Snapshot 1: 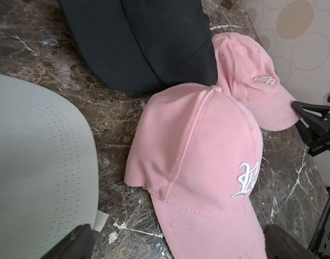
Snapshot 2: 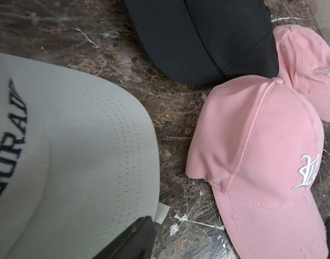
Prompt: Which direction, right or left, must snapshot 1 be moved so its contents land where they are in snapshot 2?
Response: right

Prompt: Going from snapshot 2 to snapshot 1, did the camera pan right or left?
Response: right

